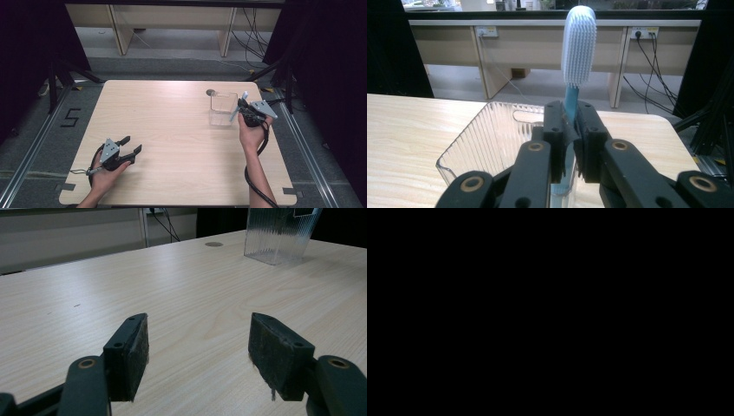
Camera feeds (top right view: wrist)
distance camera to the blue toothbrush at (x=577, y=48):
8 centimeters.
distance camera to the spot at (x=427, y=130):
36 centimeters.
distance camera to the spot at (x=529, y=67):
156 centimeters.
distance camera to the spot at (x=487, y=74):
168 centimeters.
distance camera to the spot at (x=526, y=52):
150 centimeters.
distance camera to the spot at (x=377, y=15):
106 centimeters.
